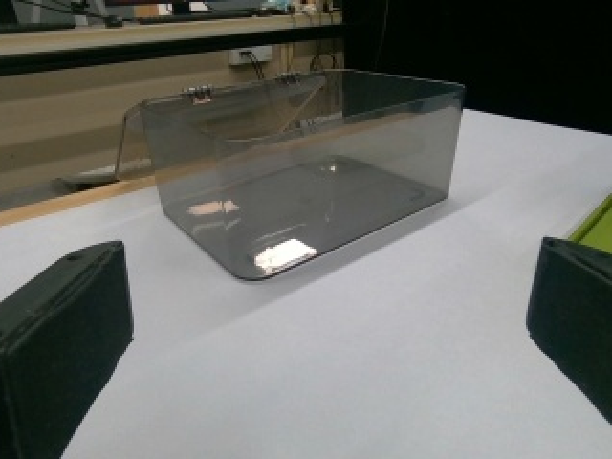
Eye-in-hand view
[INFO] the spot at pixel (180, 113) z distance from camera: 14.5 inches.
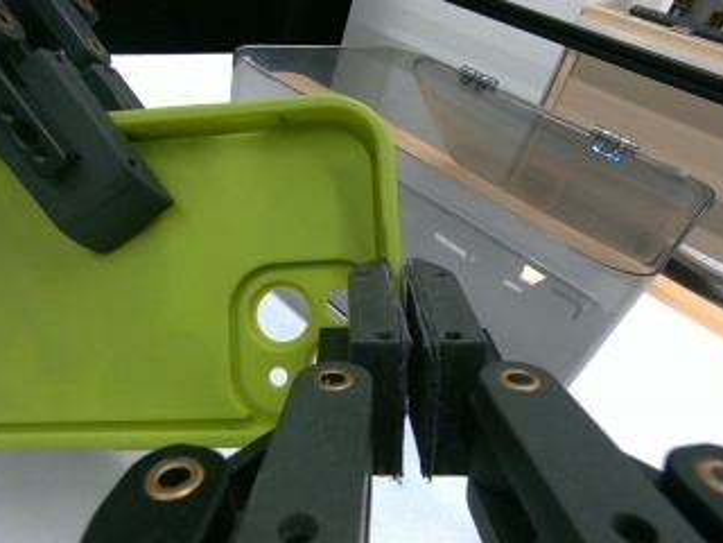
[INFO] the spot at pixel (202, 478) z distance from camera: 2.1 inches.
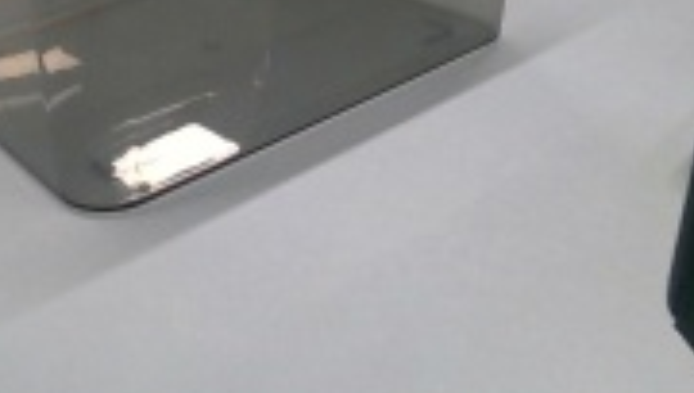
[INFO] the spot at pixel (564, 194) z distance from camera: 11.6 inches.
